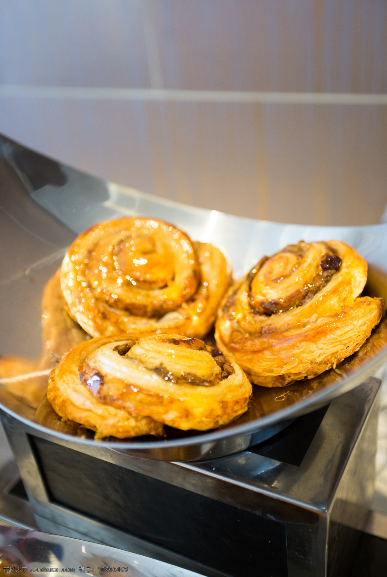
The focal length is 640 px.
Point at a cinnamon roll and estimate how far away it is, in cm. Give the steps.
Position in the image: (148, 386)
Endpoints: (49, 385), (250, 386)
Size in pixels = √((250 - 49)² + (386 - 385)²) = 201 px
True size ≈ 10.0 cm
Distance = focal length × true size / size in pixels = 640 × 10.0 / 201 = 31.8 cm
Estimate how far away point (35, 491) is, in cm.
40.4
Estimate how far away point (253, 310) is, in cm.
38.6
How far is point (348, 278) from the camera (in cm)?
36.6
